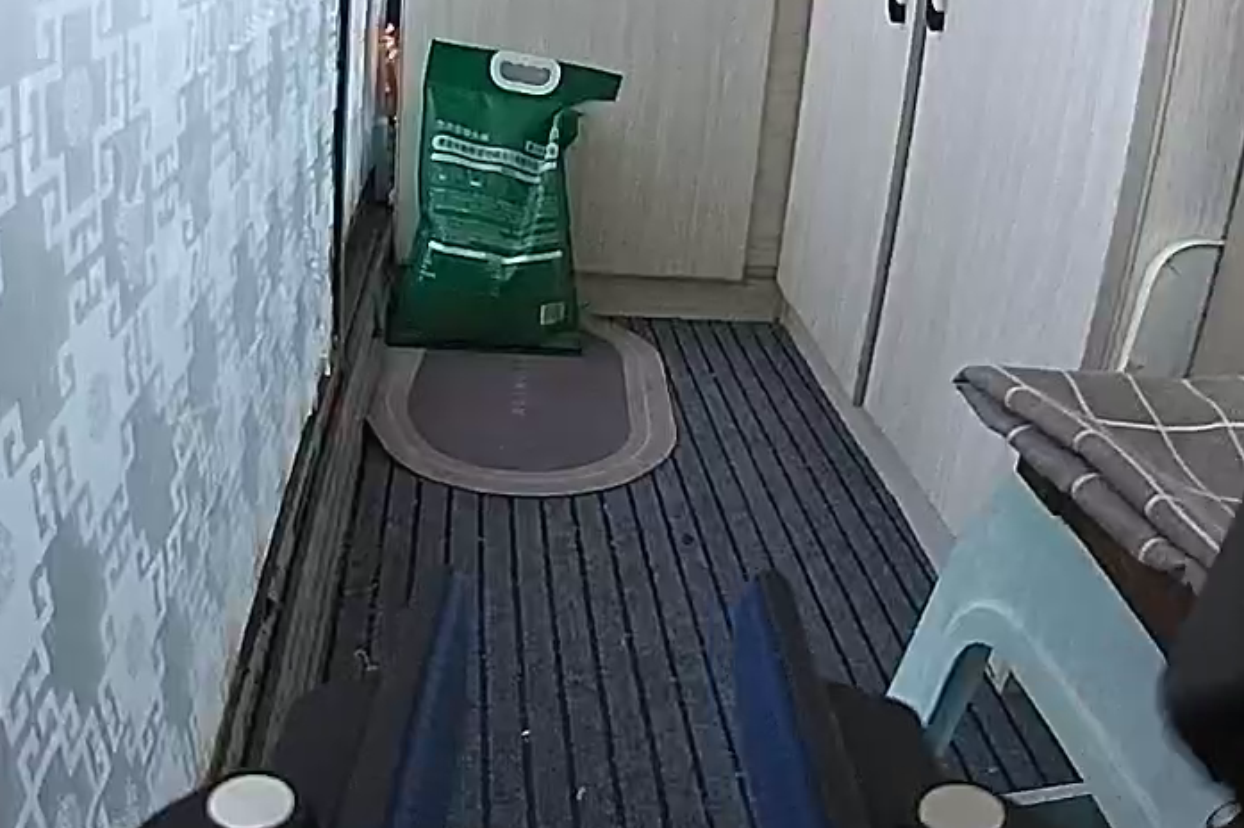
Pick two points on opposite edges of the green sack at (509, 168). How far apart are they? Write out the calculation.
Physical size ≈ 41.3 cm
Edge pixels: (483, 347), (526, 54)
Apparent size = √((526 - 483)² + (347 - 54)²) = 296 px
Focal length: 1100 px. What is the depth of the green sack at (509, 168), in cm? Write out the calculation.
Depth = focal length · physical size / apparent size = 1100 · 41.3 / 296 = 153.5 cm
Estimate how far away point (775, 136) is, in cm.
159.8
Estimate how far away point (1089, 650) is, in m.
0.331
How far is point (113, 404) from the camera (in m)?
0.408
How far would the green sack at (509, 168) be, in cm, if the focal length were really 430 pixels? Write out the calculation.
Depth = focal length · physical size / apparent size = 430 · 41.3 / 296 = 60.0 cm
